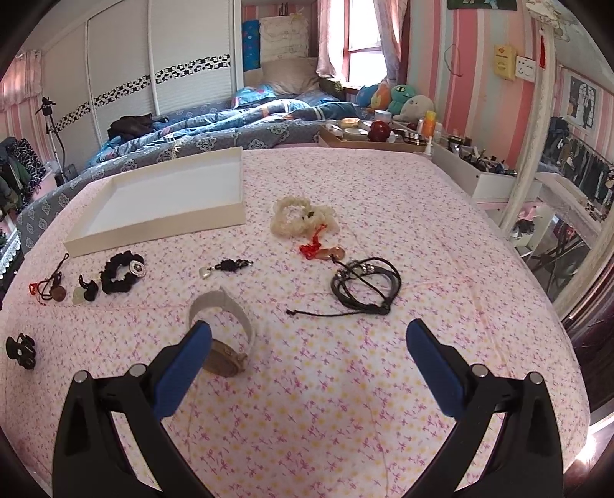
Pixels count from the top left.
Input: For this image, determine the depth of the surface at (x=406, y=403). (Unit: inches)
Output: Approximately 5.8 in.
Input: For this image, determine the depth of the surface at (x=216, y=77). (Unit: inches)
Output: Approximately 77.1 in.
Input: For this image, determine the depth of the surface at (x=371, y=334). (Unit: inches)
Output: Approximately 7.7 in.
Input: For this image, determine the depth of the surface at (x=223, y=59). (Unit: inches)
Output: Approximately 72.3 in.
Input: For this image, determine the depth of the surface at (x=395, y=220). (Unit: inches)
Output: Approximately 12.7 in.
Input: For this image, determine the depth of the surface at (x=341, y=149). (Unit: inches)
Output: Approximately 20.8 in.
